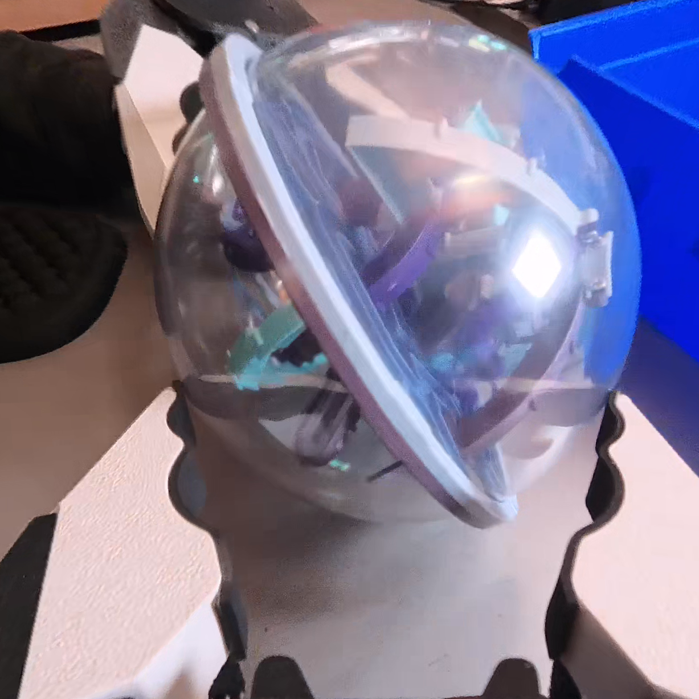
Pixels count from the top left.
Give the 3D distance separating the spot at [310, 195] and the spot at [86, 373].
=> 0.224 meters
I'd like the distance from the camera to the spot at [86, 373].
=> 0.275 meters
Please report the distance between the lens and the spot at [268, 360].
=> 0.112 meters
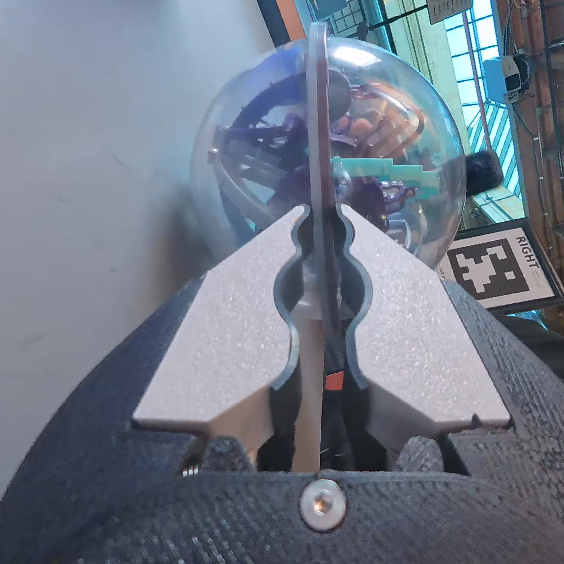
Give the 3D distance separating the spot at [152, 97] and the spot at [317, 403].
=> 0.268 meters
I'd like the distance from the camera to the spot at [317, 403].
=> 0.344 meters
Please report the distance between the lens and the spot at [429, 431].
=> 0.064 meters
